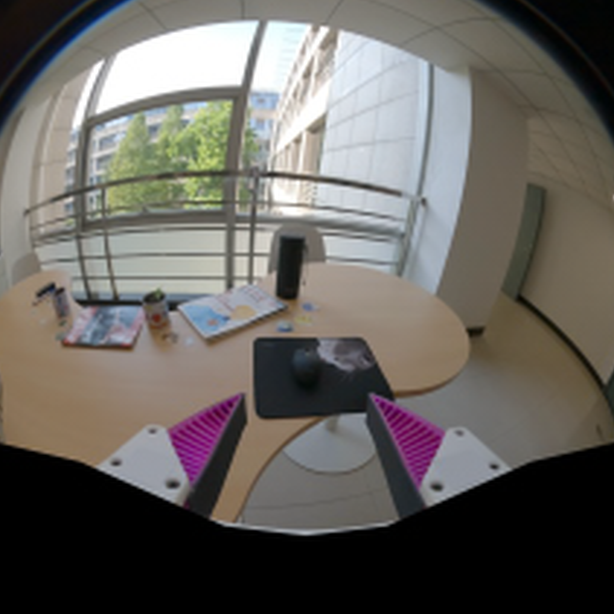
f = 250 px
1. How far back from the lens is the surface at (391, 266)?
Roughly 2.29 metres from the viewpoint.
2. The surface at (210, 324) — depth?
That's 0.65 metres.
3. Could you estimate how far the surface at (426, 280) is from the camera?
Depth: 1.96 metres.
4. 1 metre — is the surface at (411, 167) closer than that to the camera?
No.
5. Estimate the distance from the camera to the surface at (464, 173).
It's roughly 1.40 metres from the lens.
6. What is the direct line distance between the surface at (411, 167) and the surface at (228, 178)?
Approximately 1.61 metres.
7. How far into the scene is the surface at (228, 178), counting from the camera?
Estimated at 1.64 metres.
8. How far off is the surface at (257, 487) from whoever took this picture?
Close to 0.91 metres.
